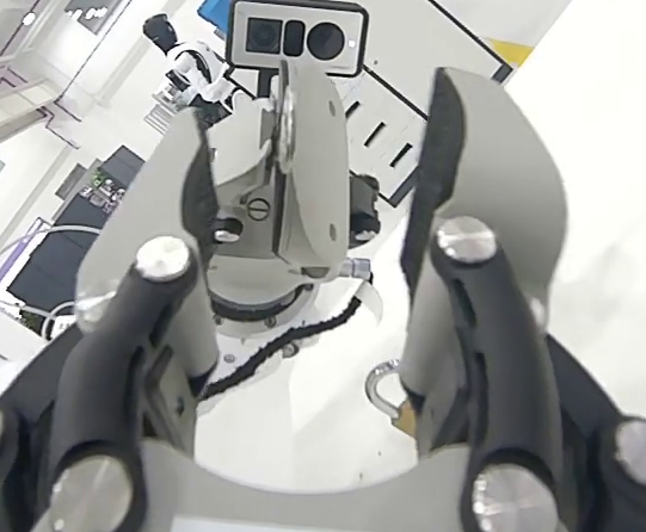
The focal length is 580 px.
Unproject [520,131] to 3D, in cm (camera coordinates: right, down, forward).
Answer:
(3.8, -2.5, 10.9)

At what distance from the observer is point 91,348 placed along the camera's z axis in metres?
0.087

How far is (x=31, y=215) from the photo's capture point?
6507mm

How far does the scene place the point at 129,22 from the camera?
6188mm

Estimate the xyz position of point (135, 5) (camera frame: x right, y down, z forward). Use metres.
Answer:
(-2.236, -3.064, 6.159)

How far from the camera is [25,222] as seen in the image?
647.9 centimetres

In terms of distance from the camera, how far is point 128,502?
0.241 feet

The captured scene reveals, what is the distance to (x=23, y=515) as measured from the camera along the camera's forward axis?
3.22 inches

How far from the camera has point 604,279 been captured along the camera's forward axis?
1.144 ft

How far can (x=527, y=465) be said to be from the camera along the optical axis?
7.9 centimetres

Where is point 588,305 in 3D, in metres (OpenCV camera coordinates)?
(0.151, 0.021, 0.352)

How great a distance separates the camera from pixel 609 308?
1.108ft

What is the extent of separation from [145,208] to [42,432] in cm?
4.1
